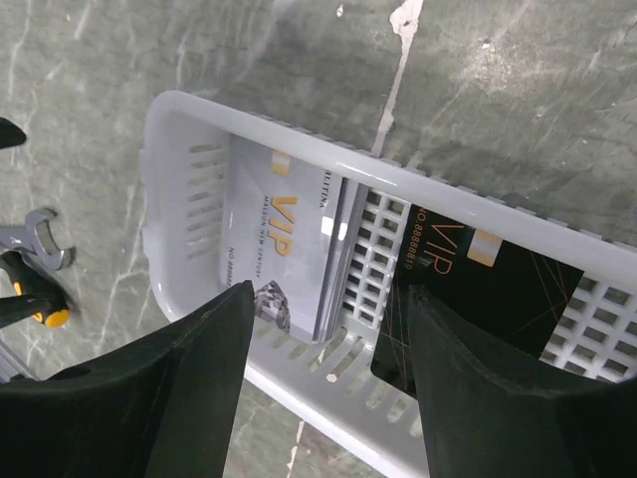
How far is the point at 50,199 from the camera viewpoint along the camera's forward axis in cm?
32.4

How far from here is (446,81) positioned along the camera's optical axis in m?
0.14

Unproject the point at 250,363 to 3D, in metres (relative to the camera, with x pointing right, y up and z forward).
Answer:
(-0.028, -0.051, 0.180)

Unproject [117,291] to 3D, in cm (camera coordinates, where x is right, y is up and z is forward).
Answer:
(-14.0, -3.7, 31.1)

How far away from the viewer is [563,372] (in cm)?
6.9

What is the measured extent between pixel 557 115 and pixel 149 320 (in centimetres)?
27.1

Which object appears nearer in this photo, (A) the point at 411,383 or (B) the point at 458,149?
(B) the point at 458,149

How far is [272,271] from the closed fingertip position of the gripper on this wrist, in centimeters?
4.5

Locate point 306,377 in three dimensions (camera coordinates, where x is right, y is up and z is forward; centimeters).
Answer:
(-0.5, -5.6, 17.6)

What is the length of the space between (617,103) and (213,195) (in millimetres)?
151

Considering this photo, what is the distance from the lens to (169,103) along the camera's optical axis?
0.16m

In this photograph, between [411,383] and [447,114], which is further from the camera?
[411,383]

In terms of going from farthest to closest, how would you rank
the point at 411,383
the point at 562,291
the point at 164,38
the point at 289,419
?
the point at 289,419 > the point at 164,38 > the point at 411,383 > the point at 562,291

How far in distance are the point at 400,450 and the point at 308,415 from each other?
3.7 centimetres

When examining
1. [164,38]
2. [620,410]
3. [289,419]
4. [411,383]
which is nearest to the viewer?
[620,410]

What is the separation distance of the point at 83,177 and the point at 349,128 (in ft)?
0.67

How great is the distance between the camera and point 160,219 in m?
0.18

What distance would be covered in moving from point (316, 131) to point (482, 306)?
0.09 meters

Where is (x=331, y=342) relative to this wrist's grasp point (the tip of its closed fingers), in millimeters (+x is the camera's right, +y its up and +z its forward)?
(3, -27, 41)

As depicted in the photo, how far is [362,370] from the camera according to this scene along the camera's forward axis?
0.591 ft

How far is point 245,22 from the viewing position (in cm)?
17.6

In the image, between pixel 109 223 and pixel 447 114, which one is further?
pixel 109 223

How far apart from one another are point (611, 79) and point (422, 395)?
0.10 m

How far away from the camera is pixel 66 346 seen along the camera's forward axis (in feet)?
1.32

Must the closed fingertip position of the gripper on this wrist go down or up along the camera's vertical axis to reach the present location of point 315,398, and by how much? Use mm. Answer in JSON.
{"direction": "down", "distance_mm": 44}

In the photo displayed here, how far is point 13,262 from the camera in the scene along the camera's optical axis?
37.0 cm

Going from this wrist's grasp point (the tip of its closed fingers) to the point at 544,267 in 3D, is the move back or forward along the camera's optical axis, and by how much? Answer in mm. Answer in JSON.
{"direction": "back", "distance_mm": 26}
